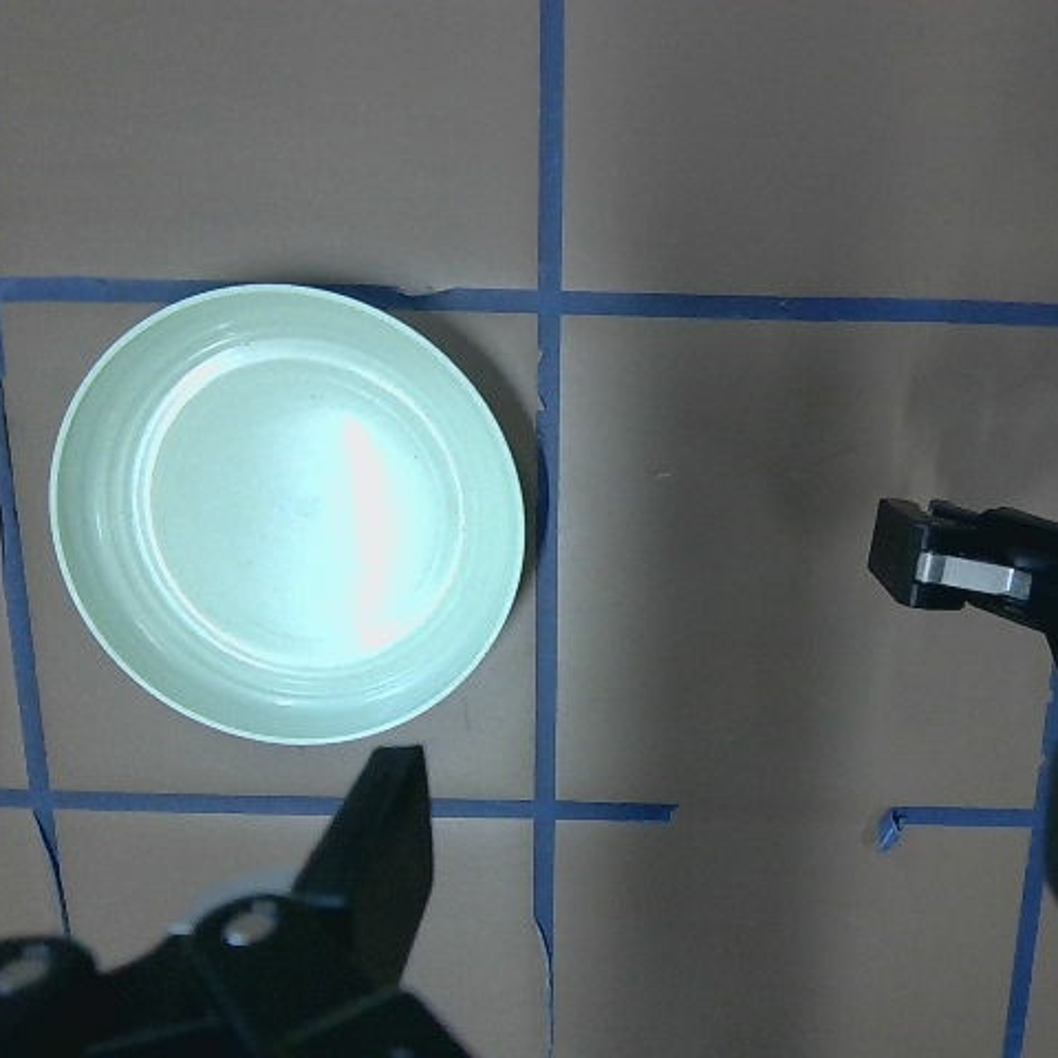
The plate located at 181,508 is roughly 0.19 metres across.
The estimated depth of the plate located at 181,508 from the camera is 0.44 metres.
